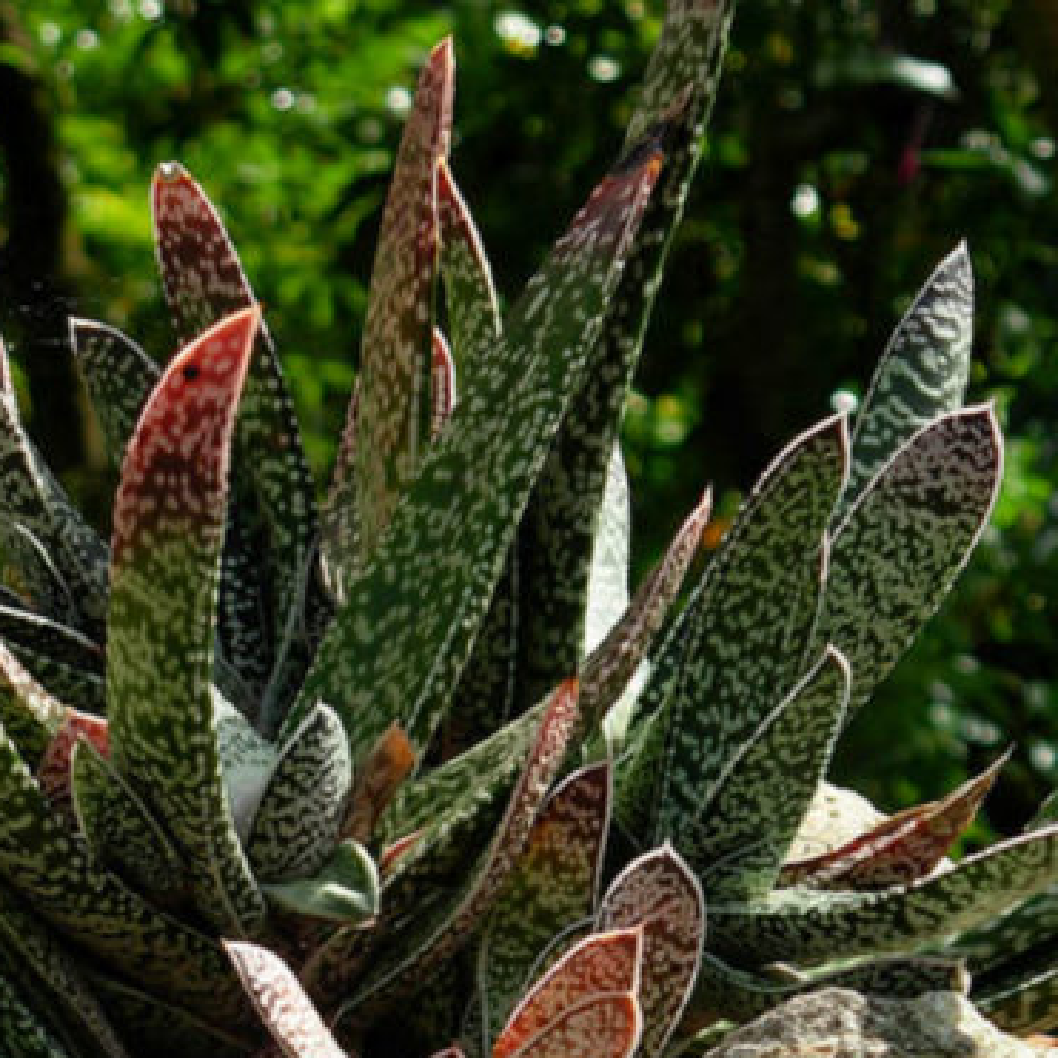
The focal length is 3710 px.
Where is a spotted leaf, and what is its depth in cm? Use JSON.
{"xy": [178, 611], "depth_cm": 71.0}
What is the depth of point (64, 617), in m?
0.874
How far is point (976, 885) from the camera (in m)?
0.752
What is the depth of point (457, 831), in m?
0.758
